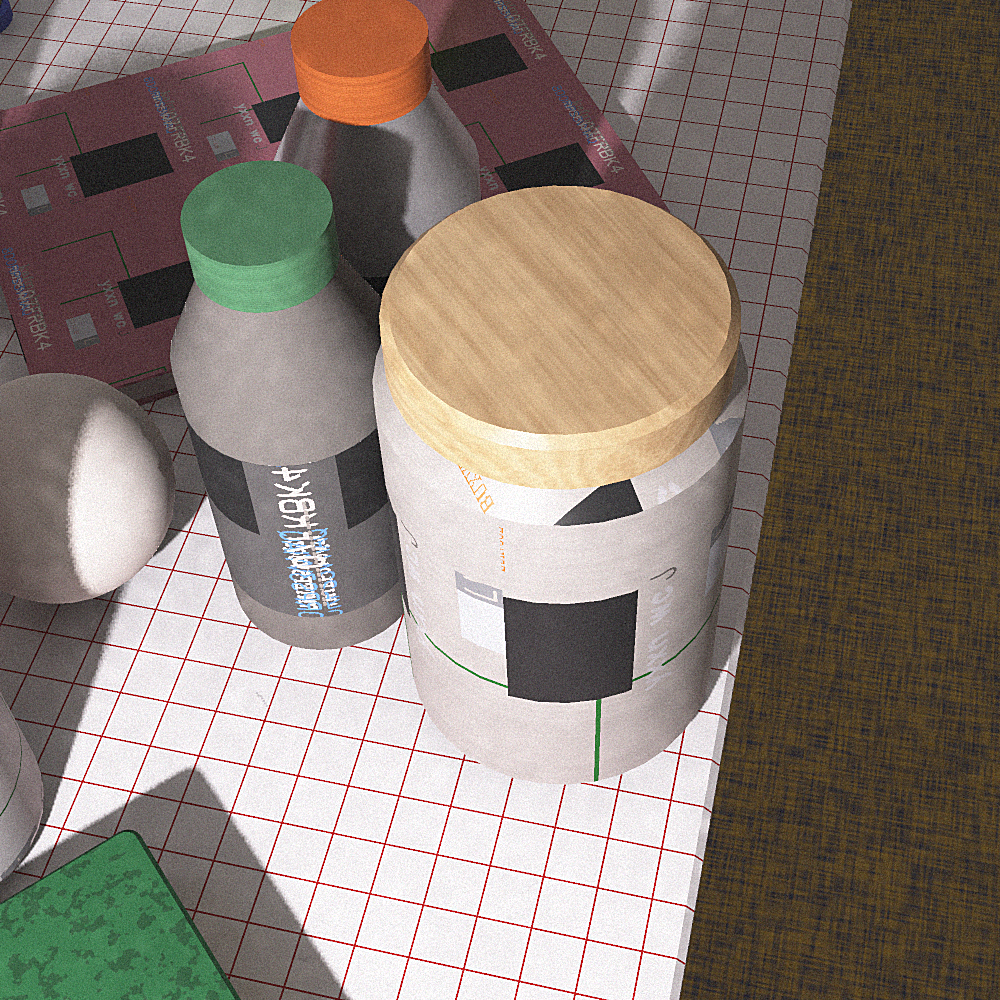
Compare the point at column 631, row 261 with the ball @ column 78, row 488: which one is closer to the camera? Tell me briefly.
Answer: It's the point at column 631, row 261.
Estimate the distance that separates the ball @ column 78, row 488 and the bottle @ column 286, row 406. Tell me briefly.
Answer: Approximately 2.8 inches.
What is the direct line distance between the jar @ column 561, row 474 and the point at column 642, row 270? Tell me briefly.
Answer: Just about 1.8 inches.
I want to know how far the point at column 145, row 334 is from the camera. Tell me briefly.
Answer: Depth: 18.2 inches.
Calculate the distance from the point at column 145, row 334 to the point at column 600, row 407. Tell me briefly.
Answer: About 8.3 inches, straight-line.
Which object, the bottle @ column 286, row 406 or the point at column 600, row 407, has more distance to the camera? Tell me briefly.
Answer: I'd go with the bottle @ column 286, row 406.
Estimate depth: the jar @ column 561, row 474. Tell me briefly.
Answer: Close to 11.4 inches.
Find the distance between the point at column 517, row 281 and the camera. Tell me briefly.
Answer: Somewhere near 12.1 inches.
